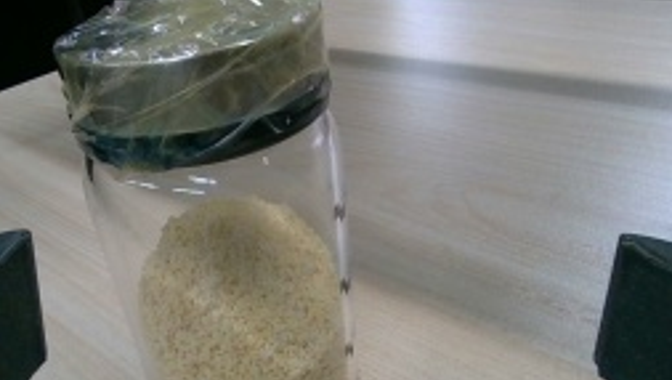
Where along the depth axis is the surface at 381,59, counting from the camera, in millimeters? Number only.
Answer: 417
How far from the surface at 490,333 is the yellow-grain jar seen at 232,221, in millimeters? Number only.
Answer: 109
which of the yellow-grain jar seen at 232,221 and the surface at 490,333 does the camera see from farther away
Answer: surface at 490,333
The surface at 381,171 or the surface at 426,325, which one's closer?
Answer: surface at 426,325
So how far is the surface at 426,325 from the surface at 59,309, in millimeters? Number only.
Answer: 132
Is the surface at 110,152 or the surface at 405,261 the nearer one?
Answer: surface at 110,152
